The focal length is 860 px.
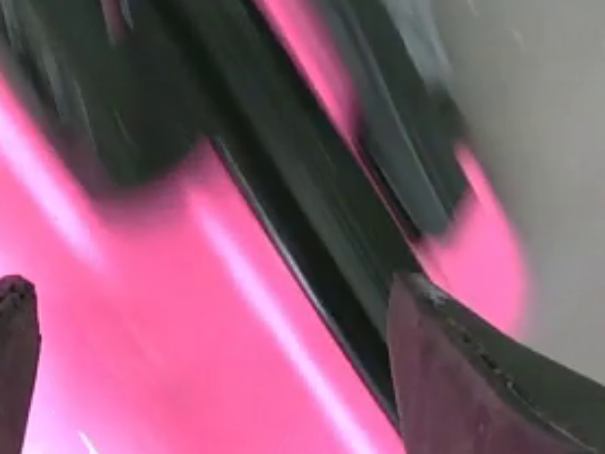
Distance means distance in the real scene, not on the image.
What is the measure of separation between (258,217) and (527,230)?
17.0 centimetres

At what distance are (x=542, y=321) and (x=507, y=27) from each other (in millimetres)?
131

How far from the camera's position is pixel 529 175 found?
333mm

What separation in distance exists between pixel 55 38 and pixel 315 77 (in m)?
0.07

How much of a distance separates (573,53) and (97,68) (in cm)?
18.2

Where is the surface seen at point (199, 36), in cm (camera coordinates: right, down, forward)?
(-2.4, -4.4, 19.4)

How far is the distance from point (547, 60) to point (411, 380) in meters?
0.20

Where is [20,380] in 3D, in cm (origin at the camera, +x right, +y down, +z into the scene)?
(-4.5, 2.5, 13.4)

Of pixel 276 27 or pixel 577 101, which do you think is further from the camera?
pixel 577 101

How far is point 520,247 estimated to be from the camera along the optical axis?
35.4 centimetres

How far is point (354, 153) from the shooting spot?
0.727ft

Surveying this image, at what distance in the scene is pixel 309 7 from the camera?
0.698 ft

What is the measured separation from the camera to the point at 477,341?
11.4cm

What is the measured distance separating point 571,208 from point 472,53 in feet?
0.23

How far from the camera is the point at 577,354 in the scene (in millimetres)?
373

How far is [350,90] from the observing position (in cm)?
22.1

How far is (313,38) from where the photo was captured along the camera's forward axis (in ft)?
0.70

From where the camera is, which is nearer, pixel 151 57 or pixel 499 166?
pixel 151 57

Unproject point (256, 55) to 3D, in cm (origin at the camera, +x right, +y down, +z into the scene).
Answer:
(-1.1, -4.1, 20.2)

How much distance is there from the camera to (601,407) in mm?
93
